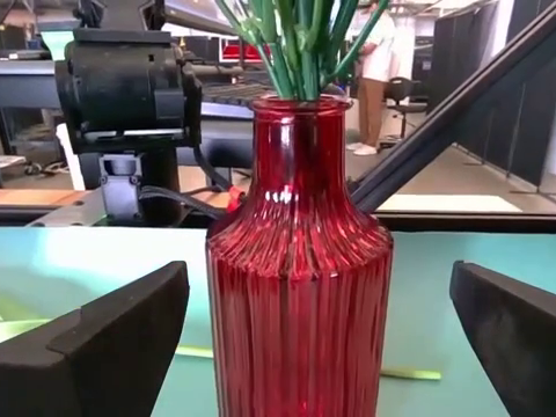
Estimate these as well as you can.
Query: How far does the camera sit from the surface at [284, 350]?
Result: 103 millimetres
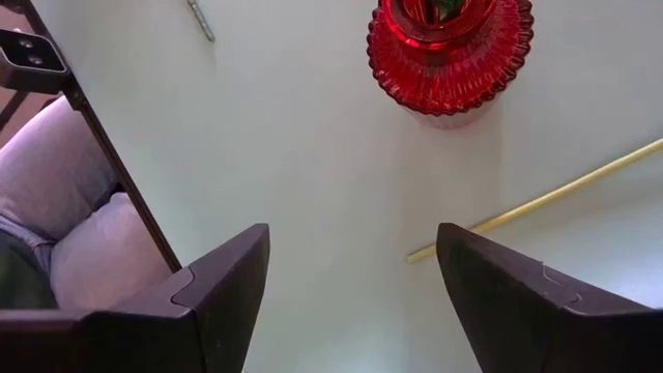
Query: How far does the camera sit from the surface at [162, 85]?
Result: 281 millimetres
